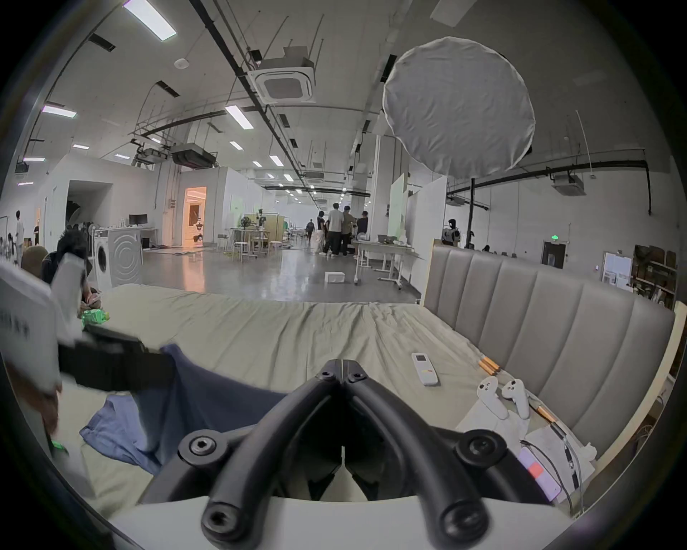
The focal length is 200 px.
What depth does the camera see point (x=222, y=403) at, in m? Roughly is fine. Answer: roughly 0.32 m
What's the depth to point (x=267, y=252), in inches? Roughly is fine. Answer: roughly 235 in
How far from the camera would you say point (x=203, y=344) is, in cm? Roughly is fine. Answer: roughly 52 cm
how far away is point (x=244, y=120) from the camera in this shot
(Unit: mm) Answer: roughly 3439 mm
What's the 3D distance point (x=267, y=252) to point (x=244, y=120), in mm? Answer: roughly 3831 mm
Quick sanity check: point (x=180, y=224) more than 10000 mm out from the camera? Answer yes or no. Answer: no
